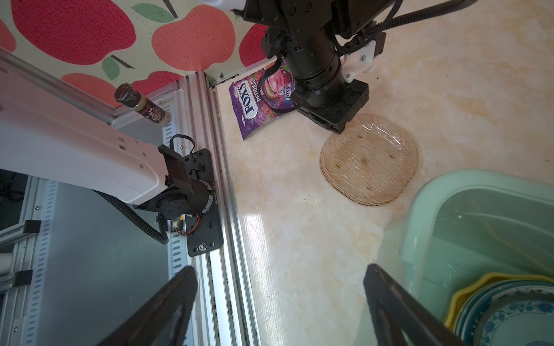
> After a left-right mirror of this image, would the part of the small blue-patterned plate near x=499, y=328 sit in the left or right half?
Left.
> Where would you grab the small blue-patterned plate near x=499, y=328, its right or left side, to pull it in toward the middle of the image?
Left.
